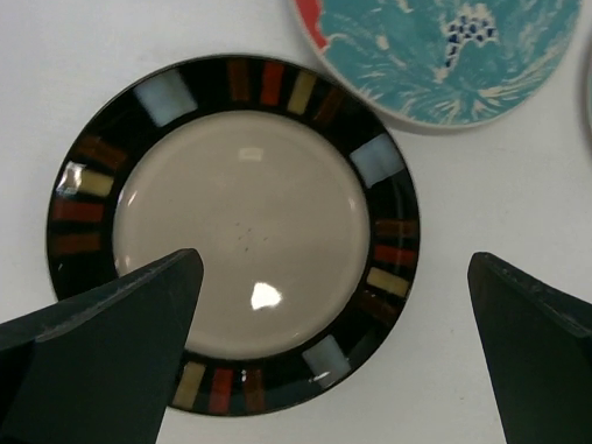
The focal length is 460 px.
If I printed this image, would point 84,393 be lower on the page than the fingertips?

Yes.

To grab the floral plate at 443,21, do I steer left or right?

I'd say right.

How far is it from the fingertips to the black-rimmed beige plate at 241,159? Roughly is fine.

That's about 7 inches.

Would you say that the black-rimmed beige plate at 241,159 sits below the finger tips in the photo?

No.

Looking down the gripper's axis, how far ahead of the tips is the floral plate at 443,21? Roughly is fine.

9 inches in the pointing direction.

